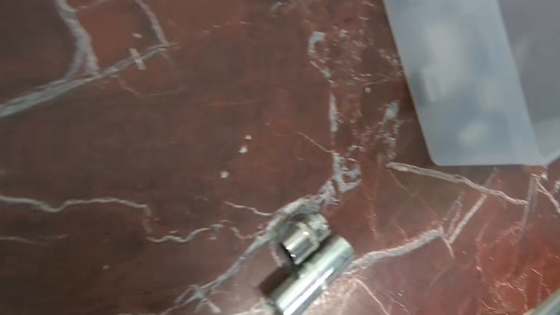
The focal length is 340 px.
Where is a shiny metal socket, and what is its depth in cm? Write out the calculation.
Pixel: (327, 264)
Edges: (278, 311), (347, 242)
Apparent span = √((347 − 278)² + (311 − 242)²) = 98 px
Real span ≈ 4.8 cm
Depth = focal length × real span ÷ apparent span = 340 × 4.8 ÷ 98 = 16.7 cm
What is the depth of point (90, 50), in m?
0.14
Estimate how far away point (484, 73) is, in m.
0.17
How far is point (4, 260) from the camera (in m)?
0.13
